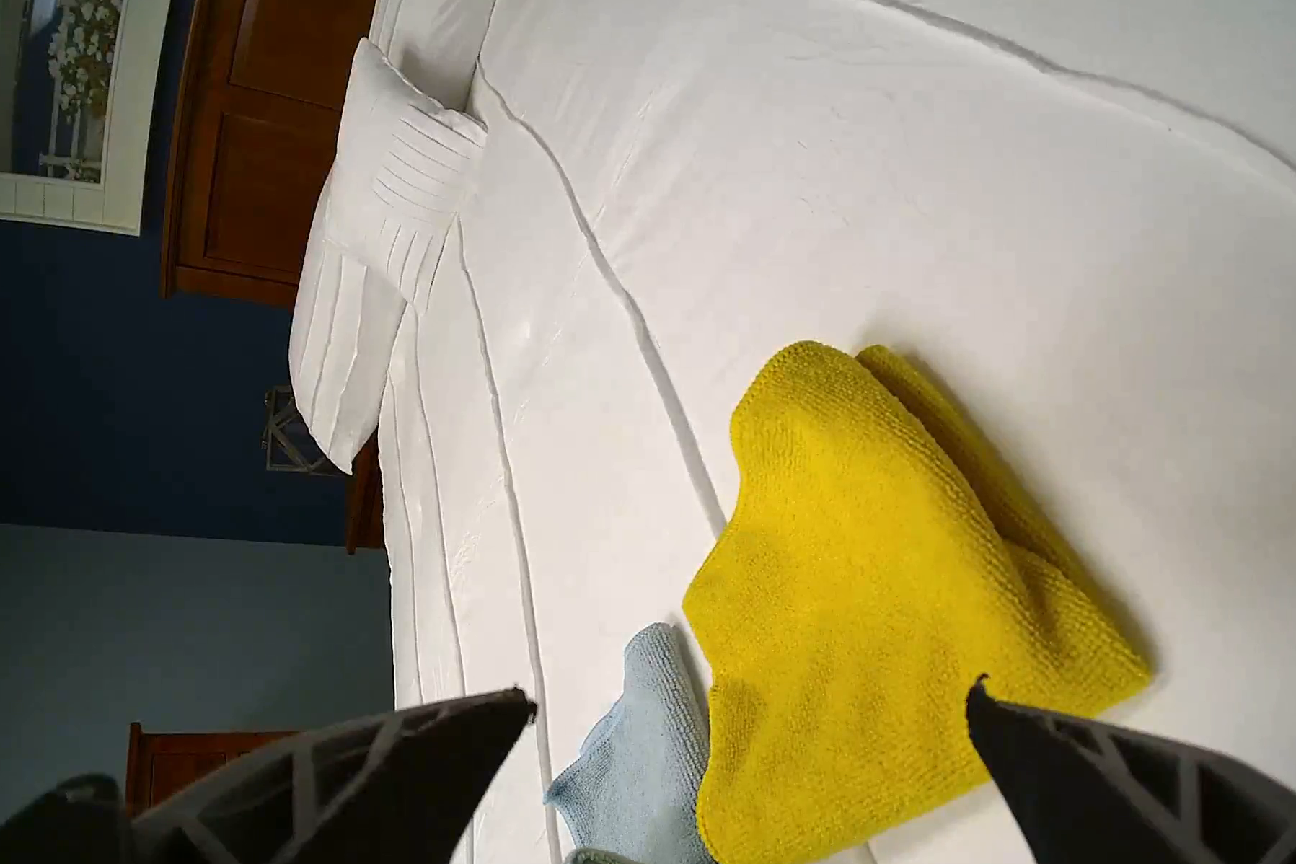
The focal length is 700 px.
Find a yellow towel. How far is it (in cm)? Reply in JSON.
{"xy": [880, 570], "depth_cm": 20.5}
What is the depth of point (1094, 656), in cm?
15.4
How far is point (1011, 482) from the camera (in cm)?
19.3
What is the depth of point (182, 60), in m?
1.377
